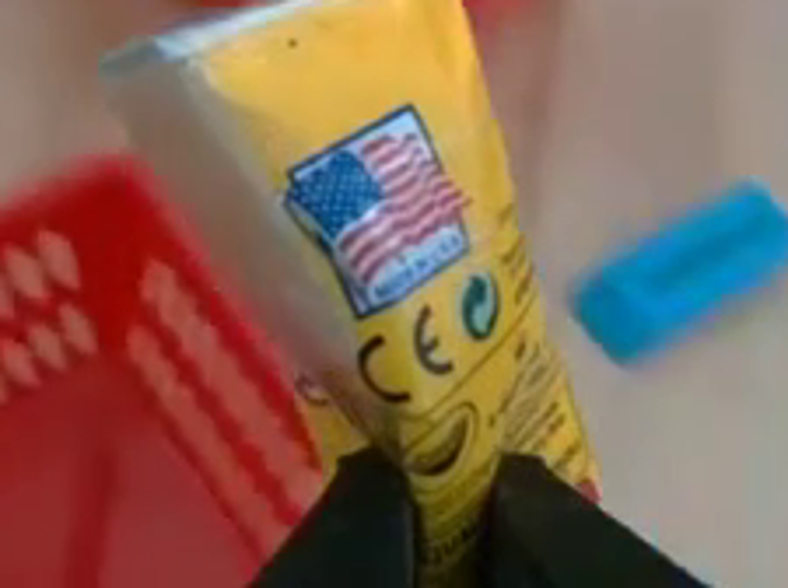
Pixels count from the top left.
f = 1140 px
Question: How wide does the light-blue eraser block near (730, 246) measure, in millimetres? Reply in plain English.
Answer: In reality, the light-blue eraser block near (730, 246) is 23 millimeters wide.

Question: Depth to the light-blue eraser block near (730, 246), please. Answer in millimetres. Reply in plain English.
Answer: The light-blue eraser block near (730, 246) sits 274 millimeters from the camera.

